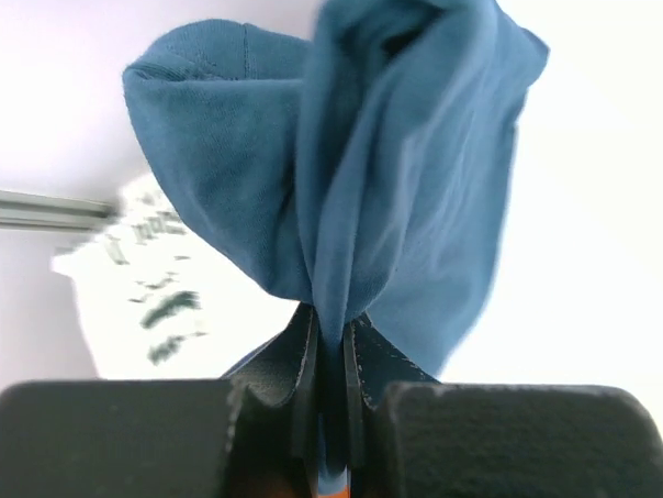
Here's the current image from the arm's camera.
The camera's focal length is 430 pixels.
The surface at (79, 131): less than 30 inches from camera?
Yep
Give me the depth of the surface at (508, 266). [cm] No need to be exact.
34
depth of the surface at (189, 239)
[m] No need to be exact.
0.36
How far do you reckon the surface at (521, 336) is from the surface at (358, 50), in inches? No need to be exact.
11
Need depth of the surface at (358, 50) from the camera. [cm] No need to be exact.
11
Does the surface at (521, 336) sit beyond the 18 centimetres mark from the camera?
Yep
